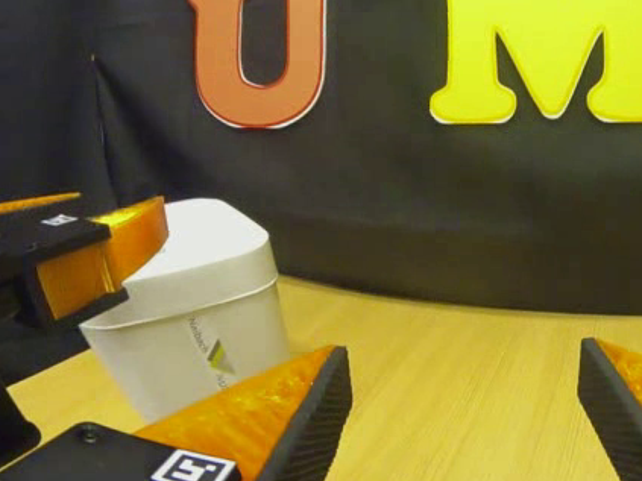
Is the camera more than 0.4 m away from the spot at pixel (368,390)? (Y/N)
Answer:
Y
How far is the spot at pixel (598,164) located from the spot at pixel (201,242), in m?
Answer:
~0.474 m
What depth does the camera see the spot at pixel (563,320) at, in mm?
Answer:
~670 mm
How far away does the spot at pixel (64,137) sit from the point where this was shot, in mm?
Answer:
~861 mm
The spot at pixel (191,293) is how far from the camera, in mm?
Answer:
~414 mm
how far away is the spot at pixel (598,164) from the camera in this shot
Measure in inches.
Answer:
~20.6 in
